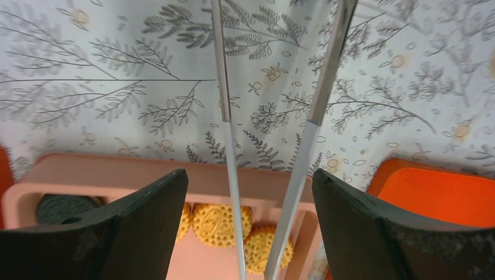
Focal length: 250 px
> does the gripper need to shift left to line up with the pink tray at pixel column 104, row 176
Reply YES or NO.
YES
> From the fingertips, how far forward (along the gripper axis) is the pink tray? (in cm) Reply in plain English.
1.3 centimetres from the fingertips.
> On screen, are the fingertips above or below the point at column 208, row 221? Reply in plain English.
In the frame, the fingertips are above the point at column 208, row 221.
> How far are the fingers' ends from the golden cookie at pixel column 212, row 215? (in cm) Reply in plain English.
I estimate 6.4 centimetres.
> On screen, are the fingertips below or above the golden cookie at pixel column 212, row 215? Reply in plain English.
The fingertips appear above the golden cookie at pixel column 212, row 215 in the shot.
